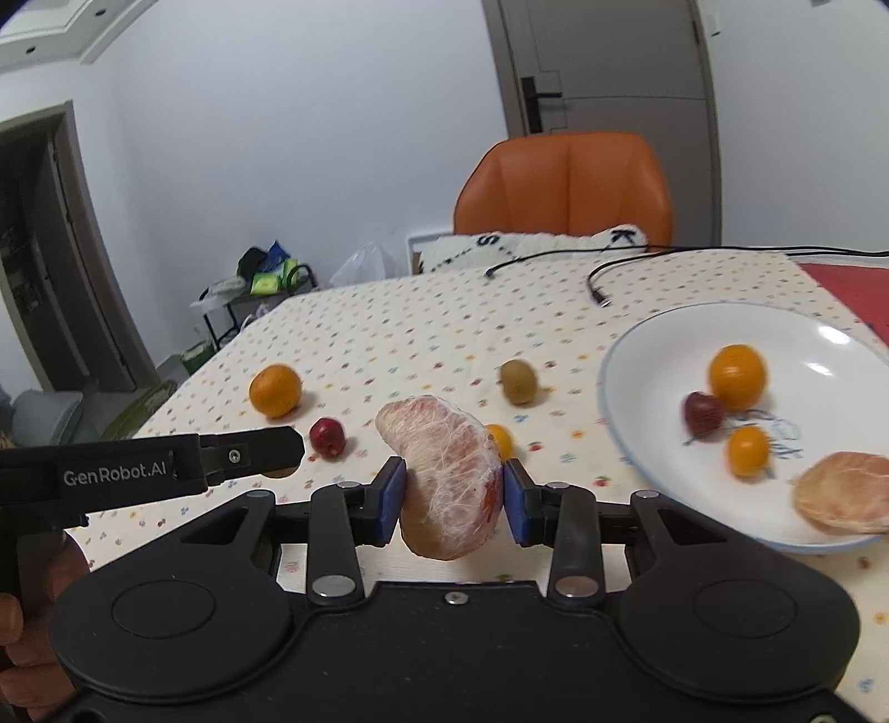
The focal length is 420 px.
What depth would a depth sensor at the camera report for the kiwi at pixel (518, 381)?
0.26m
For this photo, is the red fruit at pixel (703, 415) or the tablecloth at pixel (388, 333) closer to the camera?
The red fruit
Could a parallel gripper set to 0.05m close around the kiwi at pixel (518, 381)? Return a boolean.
True
